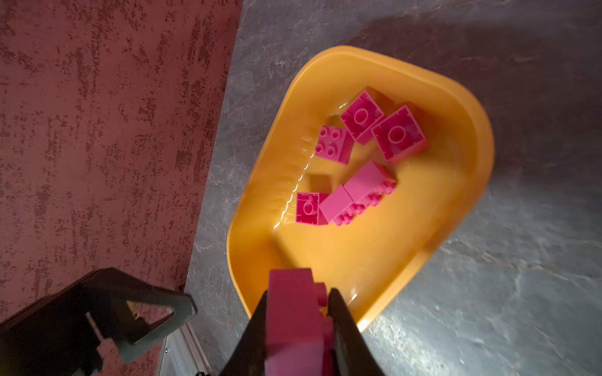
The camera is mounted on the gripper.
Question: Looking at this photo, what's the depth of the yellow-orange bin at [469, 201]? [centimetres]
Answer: 10.6

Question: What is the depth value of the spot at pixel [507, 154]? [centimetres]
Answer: 14.5

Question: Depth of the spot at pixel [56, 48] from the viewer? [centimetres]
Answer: 29.6

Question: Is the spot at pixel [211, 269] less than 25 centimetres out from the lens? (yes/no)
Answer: no

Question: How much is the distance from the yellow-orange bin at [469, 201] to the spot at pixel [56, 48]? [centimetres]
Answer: 50.0

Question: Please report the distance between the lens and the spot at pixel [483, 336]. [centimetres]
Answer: 14.7

